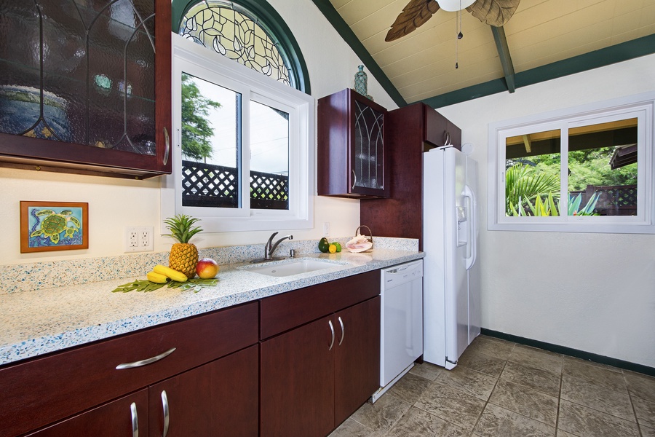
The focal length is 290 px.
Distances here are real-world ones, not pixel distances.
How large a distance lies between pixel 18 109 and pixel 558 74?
12.1 ft

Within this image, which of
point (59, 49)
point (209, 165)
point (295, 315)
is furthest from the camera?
point (209, 165)

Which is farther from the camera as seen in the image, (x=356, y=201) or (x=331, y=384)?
(x=356, y=201)

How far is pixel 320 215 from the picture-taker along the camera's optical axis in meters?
2.47

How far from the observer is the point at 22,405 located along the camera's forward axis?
26.3 inches

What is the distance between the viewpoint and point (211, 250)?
5.42ft

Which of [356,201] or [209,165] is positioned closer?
[209,165]

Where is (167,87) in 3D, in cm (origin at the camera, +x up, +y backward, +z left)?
(53, -117, 65)

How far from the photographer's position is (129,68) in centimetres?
107

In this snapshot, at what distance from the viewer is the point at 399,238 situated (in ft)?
8.43

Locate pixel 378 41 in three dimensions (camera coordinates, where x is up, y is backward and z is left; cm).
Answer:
(169, -274, -48)

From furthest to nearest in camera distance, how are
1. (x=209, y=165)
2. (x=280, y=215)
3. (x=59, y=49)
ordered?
(x=280, y=215) > (x=209, y=165) > (x=59, y=49)

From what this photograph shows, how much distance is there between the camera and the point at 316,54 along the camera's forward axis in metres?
2.43

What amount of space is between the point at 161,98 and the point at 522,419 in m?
2.61

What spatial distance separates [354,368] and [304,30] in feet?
8.23

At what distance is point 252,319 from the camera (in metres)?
1.15

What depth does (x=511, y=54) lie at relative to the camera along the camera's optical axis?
267cm

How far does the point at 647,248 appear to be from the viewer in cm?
231

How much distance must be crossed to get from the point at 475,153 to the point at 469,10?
1.73 m

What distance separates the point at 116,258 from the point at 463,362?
2.65 m

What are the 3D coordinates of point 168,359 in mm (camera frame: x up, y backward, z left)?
(-445, -906, 502)

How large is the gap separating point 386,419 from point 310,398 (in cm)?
66

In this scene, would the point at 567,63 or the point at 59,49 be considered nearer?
the point at 59,49
